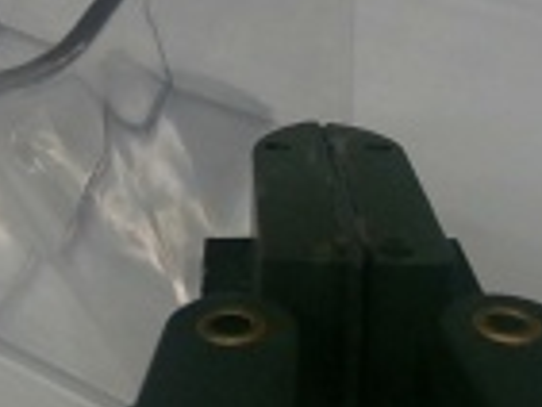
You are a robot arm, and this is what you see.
camera range to point (474, 362) = 67 mm.
point (505, 24) distance from point (436, 109) = 25 mm.
additional distance point (367, 97) beyond point (286, 355) = 91 mm.
point (420, 32) distance from viewpoint = 166 mm.
point (436, 109) depth from viewpoint = 156 mm.
point (536, 24) camera range = 164 mm.
